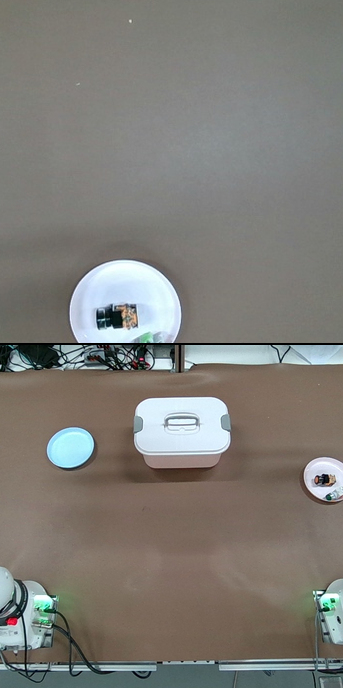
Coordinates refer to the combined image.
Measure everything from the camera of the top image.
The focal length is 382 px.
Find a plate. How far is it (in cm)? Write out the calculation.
Location: (106, 284)
Edge pixels: (69, 314), (181, 314)
Apparent span = 181 - 69 = 112 px
Real span: about 18.6 cm
Distance from the camera = focal length * real span / apparent span = 382 * 18.6 / 112 = 63.4 cm
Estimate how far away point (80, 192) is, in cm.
62.9
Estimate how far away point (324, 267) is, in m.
0.626
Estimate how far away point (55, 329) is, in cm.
65.2
